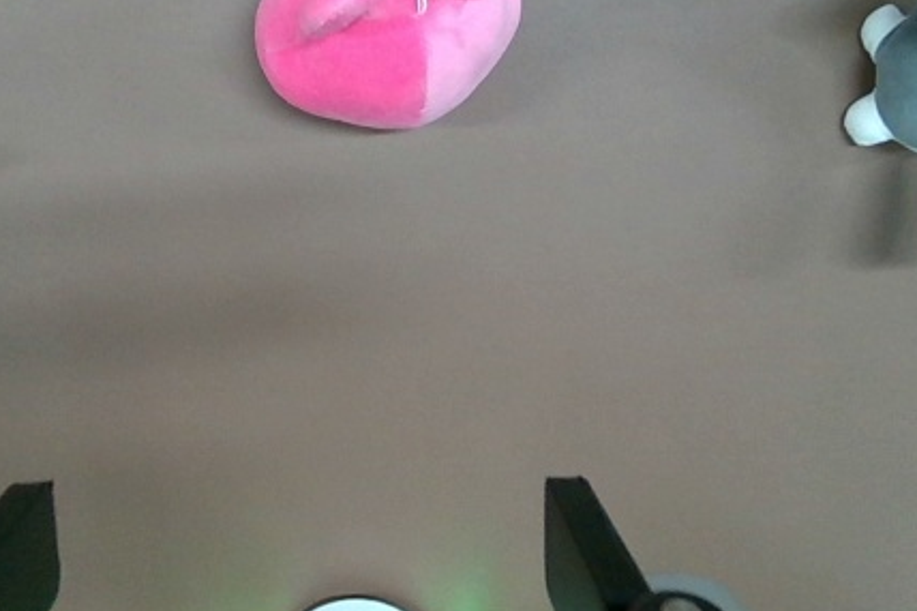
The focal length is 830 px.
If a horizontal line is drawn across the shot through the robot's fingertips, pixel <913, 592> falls below it.
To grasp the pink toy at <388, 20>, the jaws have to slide right.
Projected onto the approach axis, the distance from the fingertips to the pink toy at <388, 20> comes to 39.8 centimeters.
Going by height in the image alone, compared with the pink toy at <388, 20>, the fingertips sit lower.
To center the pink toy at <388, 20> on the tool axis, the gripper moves 3.6 centimeters right and 12.6 centimeters up.
